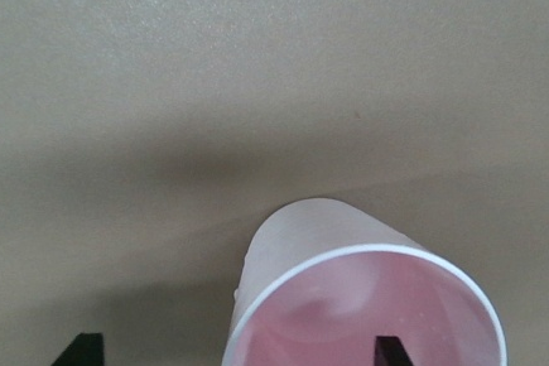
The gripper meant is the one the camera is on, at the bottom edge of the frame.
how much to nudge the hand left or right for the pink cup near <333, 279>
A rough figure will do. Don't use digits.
right by four centimetres
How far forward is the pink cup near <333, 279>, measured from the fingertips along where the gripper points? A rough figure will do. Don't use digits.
four centimetres
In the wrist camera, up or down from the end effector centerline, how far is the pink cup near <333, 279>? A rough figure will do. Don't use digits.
up by one centimetre
